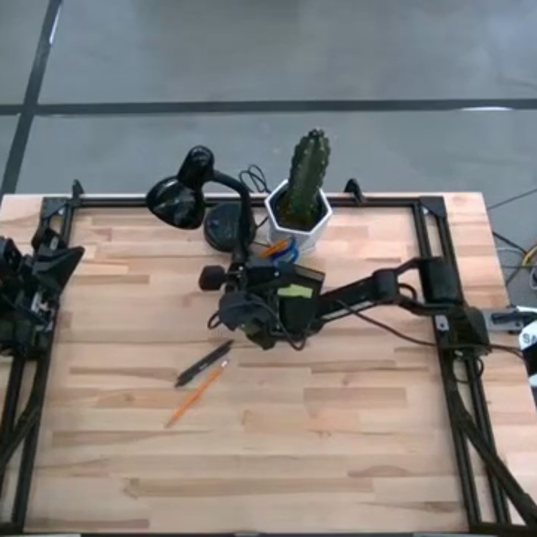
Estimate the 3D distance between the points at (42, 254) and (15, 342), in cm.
25.2
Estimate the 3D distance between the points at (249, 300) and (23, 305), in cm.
34.6
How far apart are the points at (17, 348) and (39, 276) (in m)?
0.27
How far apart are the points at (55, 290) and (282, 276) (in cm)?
41.3
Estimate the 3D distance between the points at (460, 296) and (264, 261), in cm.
32.2
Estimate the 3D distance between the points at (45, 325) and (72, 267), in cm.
9.7
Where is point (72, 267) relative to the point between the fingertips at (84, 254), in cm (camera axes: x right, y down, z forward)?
-2.0, 2.1, 0.3
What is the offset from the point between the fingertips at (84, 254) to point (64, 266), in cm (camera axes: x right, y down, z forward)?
-2.9, 1.9, -0.3
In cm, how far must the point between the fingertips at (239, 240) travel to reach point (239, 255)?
4.7
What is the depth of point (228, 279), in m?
0.90
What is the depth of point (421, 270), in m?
0.73
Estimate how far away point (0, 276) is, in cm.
72.4
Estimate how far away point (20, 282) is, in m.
0.73
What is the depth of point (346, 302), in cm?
75.5
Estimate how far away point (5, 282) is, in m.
0.74
